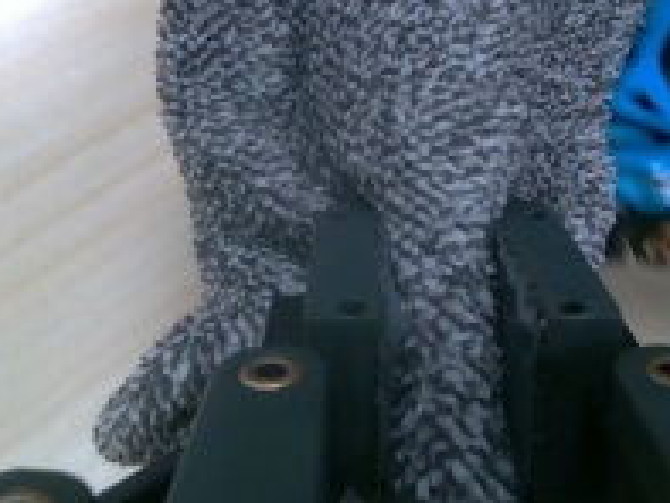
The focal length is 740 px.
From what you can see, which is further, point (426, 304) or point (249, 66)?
point (249, 66)

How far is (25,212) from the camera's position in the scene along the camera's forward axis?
0.177 m

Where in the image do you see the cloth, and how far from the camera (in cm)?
[406, 59], 10.2 cm

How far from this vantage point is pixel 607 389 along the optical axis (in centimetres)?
7.5

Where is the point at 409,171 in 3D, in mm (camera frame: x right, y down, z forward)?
(10, -11, 97)

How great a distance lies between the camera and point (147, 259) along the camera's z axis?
17.6 centimetres

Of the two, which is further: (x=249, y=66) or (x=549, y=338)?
(x=249, y=66)

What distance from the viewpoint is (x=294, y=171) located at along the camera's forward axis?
0.113 meters

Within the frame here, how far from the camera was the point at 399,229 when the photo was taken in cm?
9.6

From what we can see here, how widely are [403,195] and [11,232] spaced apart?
4.50 inches

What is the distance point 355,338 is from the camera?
7.6cm

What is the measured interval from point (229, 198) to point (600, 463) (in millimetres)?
65

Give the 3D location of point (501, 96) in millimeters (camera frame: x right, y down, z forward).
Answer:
(23, -21, 100)

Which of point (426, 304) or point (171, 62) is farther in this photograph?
point (171, 62)

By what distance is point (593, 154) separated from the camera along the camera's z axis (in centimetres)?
11.7

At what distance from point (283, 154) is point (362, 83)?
17mm

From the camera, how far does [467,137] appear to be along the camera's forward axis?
0.319 feet

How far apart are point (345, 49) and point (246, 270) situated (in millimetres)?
37
